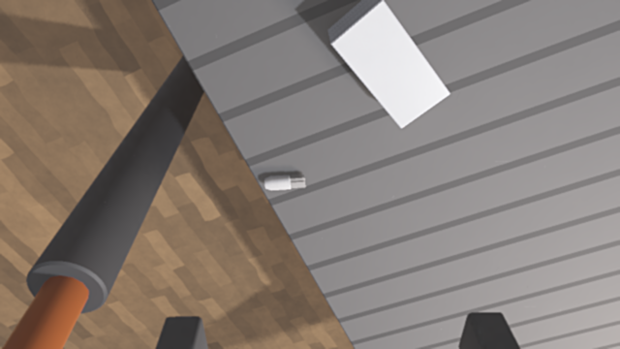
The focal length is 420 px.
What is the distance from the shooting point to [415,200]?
1.496 feet

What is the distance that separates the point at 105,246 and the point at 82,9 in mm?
840

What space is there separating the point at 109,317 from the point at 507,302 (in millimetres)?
1684

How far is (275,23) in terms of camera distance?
350 millimetres

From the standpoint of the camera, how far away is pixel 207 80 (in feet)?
1.232

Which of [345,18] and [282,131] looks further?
[282,131]

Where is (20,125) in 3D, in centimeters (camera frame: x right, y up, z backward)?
(-87.0, 14.7, -126.2)

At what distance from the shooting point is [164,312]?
175.0 centimetres

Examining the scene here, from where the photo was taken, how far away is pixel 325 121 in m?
0.401

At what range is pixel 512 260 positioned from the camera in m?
0.511

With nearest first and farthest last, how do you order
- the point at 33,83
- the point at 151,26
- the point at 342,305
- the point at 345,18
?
the point at 345,18
the point at 342,305
the point at 151,26
the point at 33,83

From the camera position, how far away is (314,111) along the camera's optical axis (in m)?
0.395

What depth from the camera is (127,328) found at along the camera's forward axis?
1.799m

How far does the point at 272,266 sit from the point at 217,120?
63.6cm

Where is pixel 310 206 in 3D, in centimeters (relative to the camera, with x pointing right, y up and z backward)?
(0.1, -3.4, -45.7)

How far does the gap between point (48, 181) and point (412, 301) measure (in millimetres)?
1298

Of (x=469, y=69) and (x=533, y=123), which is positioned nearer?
(x=469, y=69)
